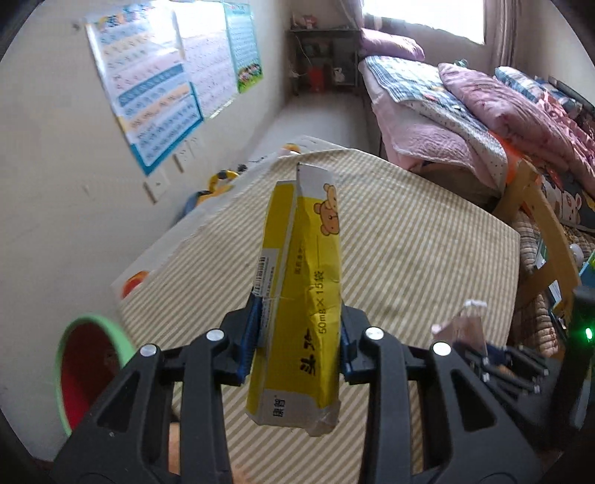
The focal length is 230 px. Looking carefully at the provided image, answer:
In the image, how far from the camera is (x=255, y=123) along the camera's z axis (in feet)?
4.434

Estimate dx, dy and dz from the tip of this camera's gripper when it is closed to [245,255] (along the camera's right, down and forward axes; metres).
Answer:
(-0.070, -0.004, 0.184)

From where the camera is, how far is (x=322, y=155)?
0.439 metres

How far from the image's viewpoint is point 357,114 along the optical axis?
1.658 meters

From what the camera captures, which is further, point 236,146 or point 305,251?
point 236,146

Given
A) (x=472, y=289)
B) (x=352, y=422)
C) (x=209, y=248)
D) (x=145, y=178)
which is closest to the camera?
(x=352, y=422)

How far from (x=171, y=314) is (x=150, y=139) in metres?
0.604

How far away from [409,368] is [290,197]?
8.6 centimetres

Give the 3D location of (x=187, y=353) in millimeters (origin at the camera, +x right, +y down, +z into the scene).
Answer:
(-36, 40, 62)

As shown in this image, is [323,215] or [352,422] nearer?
[323,215]

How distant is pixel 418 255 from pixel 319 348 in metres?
0.265

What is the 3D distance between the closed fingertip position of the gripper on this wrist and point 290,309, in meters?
0.047

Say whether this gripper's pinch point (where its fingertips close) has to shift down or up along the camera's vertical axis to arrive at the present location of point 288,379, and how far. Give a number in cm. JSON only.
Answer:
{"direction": "down", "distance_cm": 2.0}

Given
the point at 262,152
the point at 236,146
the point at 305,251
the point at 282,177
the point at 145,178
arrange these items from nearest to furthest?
1. the point at 305,251
2. the point at 282,177
3. the point at 145,178
4. the point at 236,146
5. the point at 262,152

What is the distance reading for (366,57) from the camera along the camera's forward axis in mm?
1550

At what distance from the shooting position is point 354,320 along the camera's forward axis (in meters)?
0.086

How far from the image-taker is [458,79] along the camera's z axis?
25.34 inches

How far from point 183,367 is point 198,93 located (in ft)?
3.291

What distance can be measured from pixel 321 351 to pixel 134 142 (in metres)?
0.738

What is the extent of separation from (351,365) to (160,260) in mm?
350

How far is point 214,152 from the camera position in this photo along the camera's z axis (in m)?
0.966

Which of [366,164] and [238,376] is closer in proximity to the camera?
[238,376]

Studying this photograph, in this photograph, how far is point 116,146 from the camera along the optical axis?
1.498 ft

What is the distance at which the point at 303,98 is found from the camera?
1989 mm

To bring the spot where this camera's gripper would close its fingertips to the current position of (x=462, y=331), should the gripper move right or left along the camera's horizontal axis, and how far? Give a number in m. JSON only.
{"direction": "right", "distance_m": 0.160}

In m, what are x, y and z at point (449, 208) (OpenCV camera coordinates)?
(0.267, -0.044, 0.333)

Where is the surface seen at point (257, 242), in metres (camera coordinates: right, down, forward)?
(-0.055, 0.014, 0.326)
